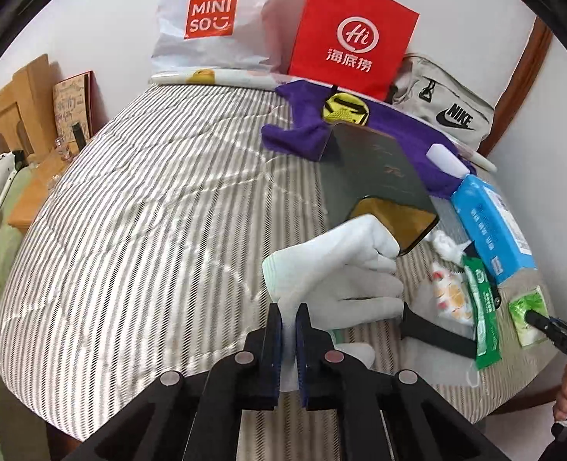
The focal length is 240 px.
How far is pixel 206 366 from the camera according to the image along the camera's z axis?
4.78 inches

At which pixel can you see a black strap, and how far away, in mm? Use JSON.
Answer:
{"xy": [434, 334], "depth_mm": 158}

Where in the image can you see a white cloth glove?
(337, 275)

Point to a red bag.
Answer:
[352, 39]

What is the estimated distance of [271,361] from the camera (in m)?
0.072

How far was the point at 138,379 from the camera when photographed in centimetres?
10.4

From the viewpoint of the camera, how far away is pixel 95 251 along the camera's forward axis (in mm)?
147

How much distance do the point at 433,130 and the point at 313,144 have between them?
360mm

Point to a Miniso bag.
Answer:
[213, 23]

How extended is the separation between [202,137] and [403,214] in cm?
23.4

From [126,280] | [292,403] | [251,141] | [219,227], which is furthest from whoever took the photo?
[251,141]

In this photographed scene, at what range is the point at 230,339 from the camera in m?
0.135

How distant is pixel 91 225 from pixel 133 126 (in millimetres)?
177

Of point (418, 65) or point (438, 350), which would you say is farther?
point (418, 65)

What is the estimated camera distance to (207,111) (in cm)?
30.6

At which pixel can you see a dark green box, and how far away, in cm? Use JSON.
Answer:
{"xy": [383, 182], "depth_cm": 16.2}

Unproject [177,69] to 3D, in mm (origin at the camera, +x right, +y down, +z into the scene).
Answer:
(-197, -306, 339)

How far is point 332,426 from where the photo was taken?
110 millimetres

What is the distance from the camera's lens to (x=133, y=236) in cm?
16.3

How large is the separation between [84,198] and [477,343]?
1.365 feet

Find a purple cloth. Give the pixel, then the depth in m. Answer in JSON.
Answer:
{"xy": [310, 132], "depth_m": 0.242}

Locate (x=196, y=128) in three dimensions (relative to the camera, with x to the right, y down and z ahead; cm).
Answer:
(-11.1, -13.2, 27.2)
